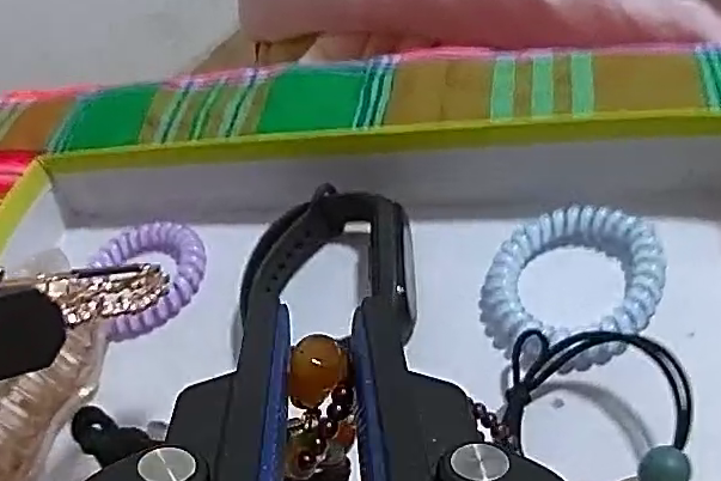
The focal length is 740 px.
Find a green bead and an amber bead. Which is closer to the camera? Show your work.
Green bead: pixel (666, 470), depth ≈ 14.2 cm
Amber bead: pixel (321, 367), depth ≈ 11.2 cm
Compare the depths: 11.2 < 14.2
Closer to the camera: amber bead
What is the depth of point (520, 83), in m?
0.284
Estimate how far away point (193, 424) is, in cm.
9.1
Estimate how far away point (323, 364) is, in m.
0.113
